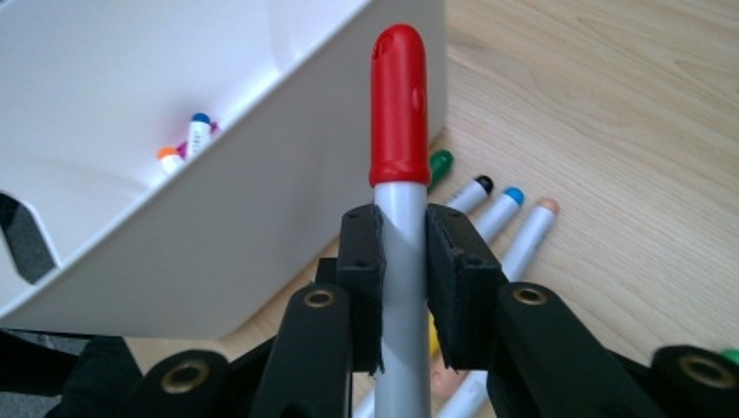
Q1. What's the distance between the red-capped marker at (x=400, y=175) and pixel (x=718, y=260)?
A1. 22.4 cm

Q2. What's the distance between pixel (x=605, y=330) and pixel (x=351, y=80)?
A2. 19.1 cm

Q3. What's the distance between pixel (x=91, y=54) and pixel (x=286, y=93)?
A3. 18.8 cm

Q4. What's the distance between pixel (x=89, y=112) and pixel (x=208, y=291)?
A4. 16.8 cm

